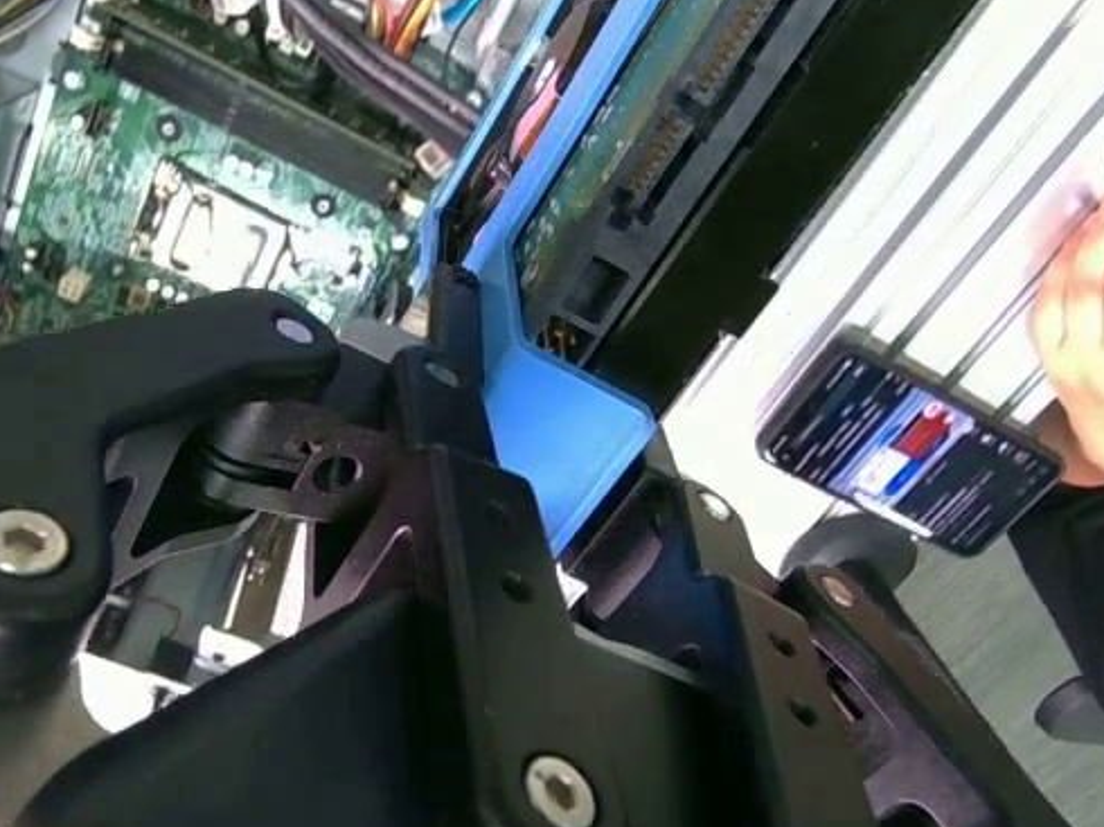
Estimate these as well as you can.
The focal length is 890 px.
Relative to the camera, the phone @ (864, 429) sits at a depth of 47.5 centimeters.
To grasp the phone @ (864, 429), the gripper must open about 8.0 centimeters.
